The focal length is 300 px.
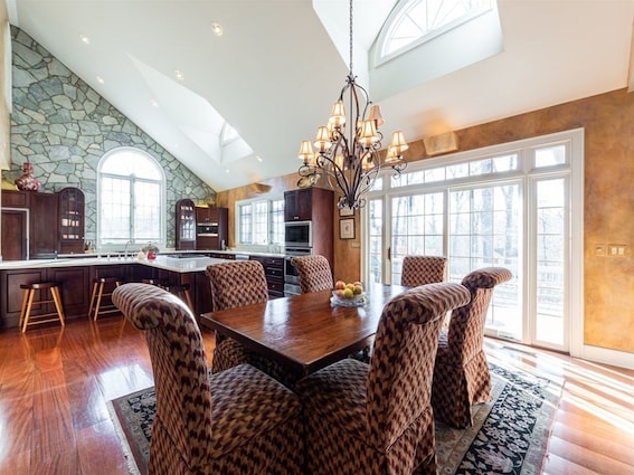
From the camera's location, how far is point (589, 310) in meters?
3.18

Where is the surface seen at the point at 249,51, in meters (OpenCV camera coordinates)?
(-0.91, -2.47, 3.91)

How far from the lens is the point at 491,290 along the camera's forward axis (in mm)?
2007

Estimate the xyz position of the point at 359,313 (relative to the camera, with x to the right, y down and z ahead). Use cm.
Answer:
(28, 51, 203)

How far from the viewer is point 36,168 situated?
5826 millimetres

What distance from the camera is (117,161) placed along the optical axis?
23.0 ft

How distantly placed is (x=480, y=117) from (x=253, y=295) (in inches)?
136

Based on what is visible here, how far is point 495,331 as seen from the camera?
3.79m

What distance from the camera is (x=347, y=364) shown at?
1.75 m

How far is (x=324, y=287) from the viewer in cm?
316

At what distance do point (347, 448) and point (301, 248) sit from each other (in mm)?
4122

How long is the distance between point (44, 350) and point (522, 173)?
225 inches

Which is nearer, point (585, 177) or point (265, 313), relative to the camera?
point (265, 313)

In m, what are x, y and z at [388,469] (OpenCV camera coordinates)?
(0.28, 0.94, 1.22)

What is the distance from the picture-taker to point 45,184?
5.93 metres

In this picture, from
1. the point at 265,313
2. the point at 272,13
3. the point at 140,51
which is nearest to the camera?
the point at 265,313

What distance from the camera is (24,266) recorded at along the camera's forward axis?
12.4 feet

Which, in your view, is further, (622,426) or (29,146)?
(29,146)

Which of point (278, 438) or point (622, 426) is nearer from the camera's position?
point (278, 438)

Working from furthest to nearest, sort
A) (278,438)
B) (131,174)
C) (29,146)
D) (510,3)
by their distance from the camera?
(131,174), (29,146), (510,3), (278,438)

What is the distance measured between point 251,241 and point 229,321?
6.04 meters

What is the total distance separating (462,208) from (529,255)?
934 mm

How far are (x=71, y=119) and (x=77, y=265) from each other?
13.6 ft
